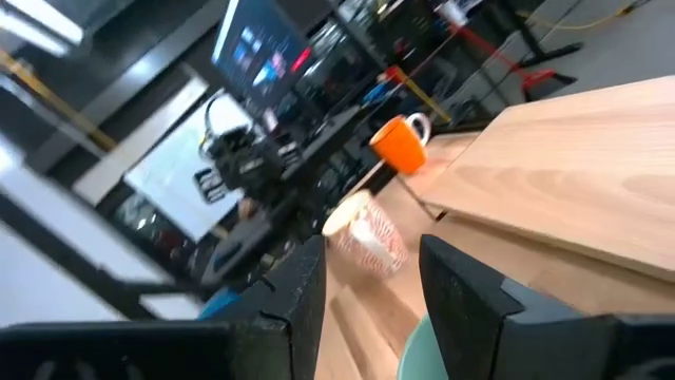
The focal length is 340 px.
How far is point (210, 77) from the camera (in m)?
3.339
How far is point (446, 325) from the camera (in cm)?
8.5
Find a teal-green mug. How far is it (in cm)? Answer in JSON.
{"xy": [420, 364], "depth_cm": 22.6}
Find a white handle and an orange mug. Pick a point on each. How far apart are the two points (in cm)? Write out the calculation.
White handle: at (418, 116), depth ~ 72.1 cm
Orange mug: at (397, 141), depth ~ 68.3 cm
Offset across the image ~ 7.7 cm
Depth offset = 72.1 - 68.3 = 3.8 cm
Total distance = sqrt(offset across the image**2 + depth offset**2) = sqrt(7.7**2 + 3.8**2) = 8.6 cm
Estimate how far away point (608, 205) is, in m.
0.250
